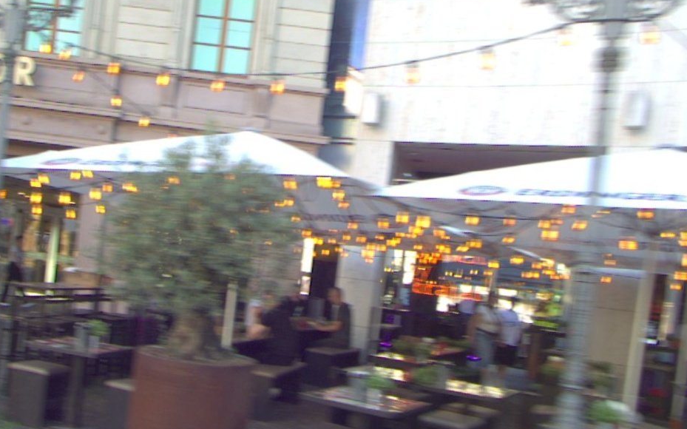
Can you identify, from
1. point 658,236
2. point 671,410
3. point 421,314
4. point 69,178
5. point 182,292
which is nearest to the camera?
point 182,292

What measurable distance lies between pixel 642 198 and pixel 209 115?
298 centimetres

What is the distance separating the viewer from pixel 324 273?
782 inches

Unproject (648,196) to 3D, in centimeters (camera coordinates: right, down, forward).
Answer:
(202, -10, 528)

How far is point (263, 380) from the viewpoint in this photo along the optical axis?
7.71m

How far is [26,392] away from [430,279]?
14.5 metres

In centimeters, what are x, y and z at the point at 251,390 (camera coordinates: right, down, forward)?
(-72, 132, 554)

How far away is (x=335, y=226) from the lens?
9341 millimetres

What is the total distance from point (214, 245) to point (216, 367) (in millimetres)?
918

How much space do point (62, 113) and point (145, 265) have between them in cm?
958

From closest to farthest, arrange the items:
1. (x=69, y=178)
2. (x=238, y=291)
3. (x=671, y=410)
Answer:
1. (x=238, y=291)
2. (x=69, y=178)
3. (x=671, y=410)

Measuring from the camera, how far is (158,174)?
5274 millimetres

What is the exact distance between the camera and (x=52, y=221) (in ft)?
66.4

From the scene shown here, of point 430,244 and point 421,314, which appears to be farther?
point 421,314

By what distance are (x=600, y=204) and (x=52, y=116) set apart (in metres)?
11.1

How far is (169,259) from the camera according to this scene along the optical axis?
5008mm

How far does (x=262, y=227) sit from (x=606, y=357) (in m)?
8.99

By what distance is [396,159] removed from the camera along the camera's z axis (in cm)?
1496

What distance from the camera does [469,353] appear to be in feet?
38.0

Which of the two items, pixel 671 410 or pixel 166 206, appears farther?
pixel 671 410

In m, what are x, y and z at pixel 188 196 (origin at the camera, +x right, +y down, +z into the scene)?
(-1.03, -0.12, 4.79)

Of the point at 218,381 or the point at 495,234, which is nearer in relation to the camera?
the point at 218,381

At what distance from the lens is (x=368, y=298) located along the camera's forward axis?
14.0 metres
